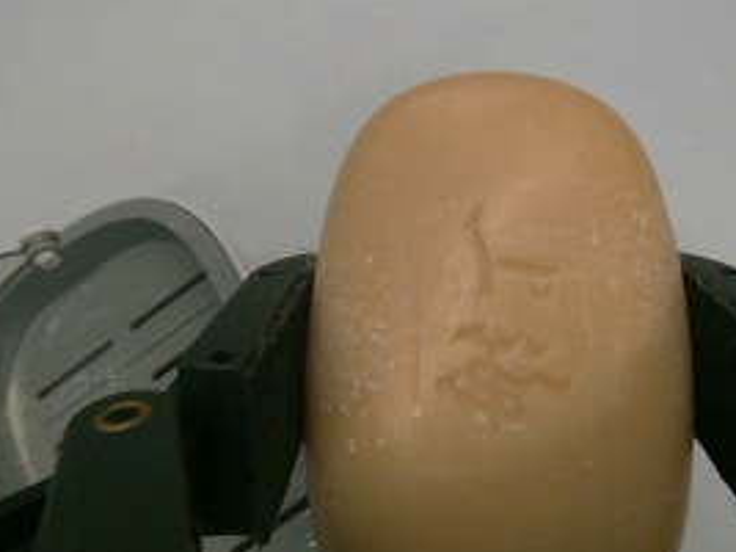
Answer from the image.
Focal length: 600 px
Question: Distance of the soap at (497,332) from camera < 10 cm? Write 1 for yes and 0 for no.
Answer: 1

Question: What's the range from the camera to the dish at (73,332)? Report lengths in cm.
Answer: 17.5 cm.

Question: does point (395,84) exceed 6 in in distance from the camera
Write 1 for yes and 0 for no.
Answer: 1

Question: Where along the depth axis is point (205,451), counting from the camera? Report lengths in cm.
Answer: 7.1 cm.

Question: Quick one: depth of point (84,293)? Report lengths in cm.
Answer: 17.7 cm.

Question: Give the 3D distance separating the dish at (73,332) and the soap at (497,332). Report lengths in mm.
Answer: 142 mm.

